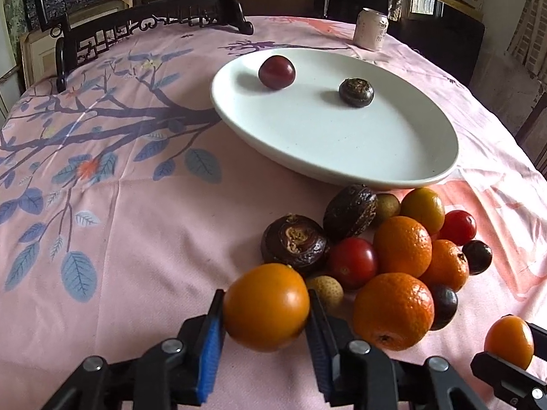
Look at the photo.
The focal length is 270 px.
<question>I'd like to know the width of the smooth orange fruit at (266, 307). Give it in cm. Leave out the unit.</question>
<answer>3.6</answer>
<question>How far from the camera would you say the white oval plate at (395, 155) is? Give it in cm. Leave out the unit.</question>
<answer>22.5</answer>
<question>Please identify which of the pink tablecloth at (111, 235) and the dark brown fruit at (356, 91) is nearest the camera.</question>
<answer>pink tablecloth</answer>
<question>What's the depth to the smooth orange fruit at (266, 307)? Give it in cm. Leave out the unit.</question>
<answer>9.6</answer>
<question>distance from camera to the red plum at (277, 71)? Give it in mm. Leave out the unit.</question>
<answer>251</answer>
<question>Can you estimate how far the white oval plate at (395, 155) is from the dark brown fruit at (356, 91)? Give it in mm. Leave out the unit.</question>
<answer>87</answer>
